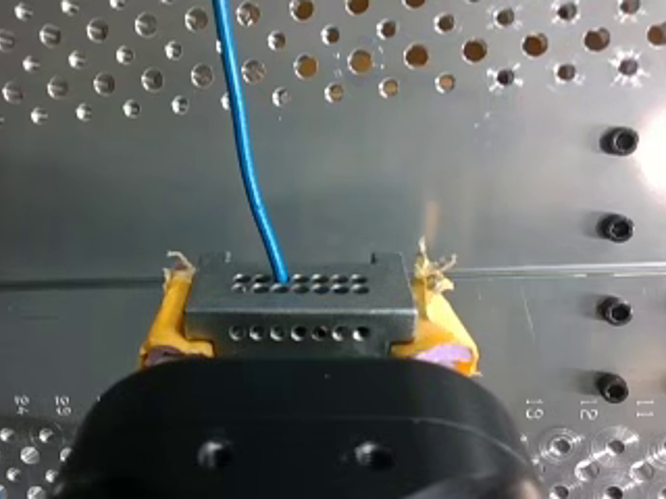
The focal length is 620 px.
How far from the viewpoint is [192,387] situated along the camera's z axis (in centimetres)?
8.4

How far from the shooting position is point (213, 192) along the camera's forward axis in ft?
0.843

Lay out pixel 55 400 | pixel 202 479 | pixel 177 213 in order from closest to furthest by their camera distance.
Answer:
pixel 202 479 < pixel 177 213 < pixel 55 400

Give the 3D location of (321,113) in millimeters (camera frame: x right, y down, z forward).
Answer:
(-5, -53, 246)

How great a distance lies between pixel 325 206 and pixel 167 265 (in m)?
0.073

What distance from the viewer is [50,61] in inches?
10.09

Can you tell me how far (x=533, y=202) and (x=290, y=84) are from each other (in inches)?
4.08

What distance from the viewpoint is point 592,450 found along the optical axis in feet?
0.840

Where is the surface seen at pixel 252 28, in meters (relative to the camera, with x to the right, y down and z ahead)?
(-0.031, -0.086, 0.244)

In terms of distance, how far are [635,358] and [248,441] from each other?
214mm

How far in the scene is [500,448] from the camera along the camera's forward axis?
0.079 metres

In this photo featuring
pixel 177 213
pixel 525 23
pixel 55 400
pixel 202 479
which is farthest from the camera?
pixel 55 400

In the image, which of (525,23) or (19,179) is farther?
(19,179)

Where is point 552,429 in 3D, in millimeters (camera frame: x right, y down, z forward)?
(88, 73, 256)

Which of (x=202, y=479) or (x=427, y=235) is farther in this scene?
(x=427, y=235)

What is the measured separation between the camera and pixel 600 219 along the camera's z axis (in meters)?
0.240

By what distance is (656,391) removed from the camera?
0.816 feet

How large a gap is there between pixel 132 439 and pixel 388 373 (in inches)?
1.38

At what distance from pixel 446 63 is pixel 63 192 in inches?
6.53

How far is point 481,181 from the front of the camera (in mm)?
243

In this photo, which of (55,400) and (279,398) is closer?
(279,398)

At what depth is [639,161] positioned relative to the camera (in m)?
0.235
